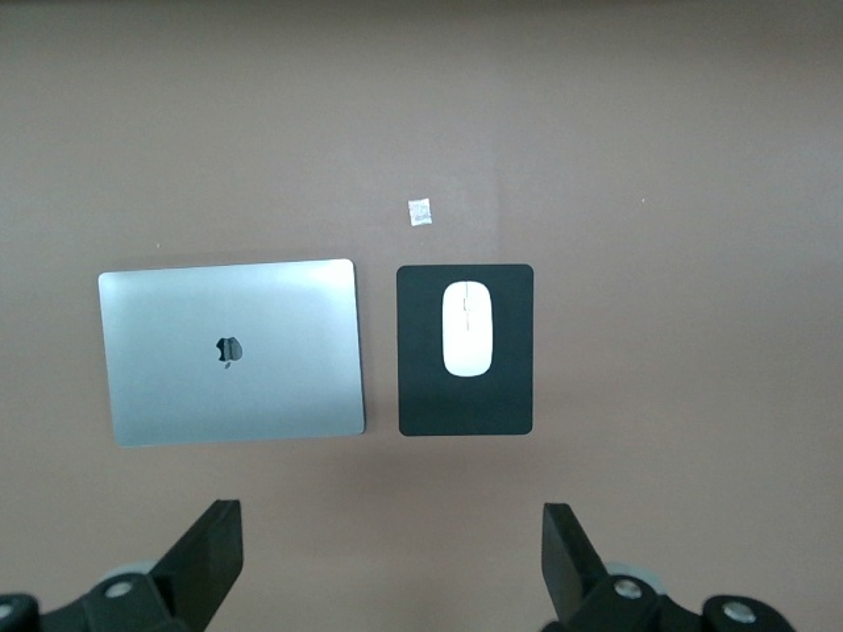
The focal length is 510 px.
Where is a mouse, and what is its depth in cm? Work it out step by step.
Pixel: (465, 327)
Edge pixels: (467, 282), (467, 375)
Size in the image = 375 - 282 = 93 px
Real size ≈ 11.3 cm
Depth = focal length · real size / size in the image = 510 · 11.3 / 93 = 62.0 cm
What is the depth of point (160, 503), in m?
0.631
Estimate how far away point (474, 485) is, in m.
0.631
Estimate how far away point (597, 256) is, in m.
0.608
